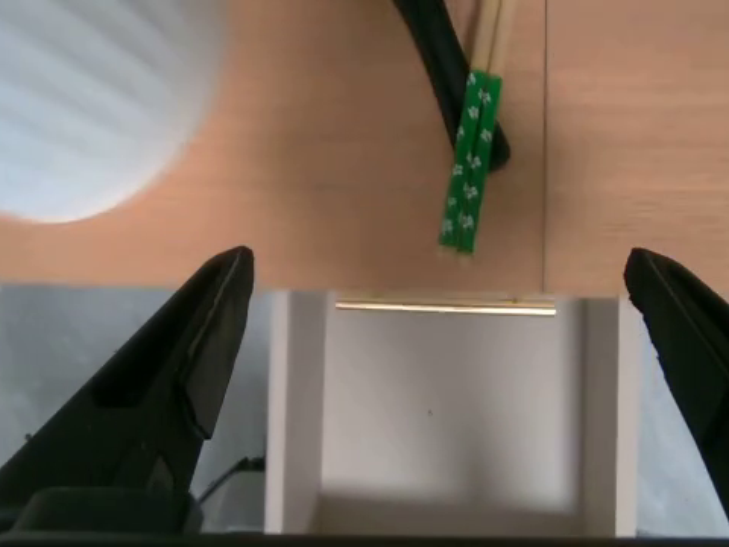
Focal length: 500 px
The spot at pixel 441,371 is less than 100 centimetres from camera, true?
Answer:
Yes
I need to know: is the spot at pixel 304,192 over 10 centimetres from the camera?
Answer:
Yes
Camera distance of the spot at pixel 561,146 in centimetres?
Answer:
Approximately 20.0 centimetres
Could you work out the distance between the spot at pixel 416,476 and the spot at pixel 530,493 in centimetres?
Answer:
Approximately 14.1 centimetres
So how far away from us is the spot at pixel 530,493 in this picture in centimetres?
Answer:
Approximately 58.8 centimetres
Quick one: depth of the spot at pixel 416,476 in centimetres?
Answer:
Approximately 62.7 centimetres
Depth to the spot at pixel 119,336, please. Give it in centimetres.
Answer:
Approximately 108.7 centimetres
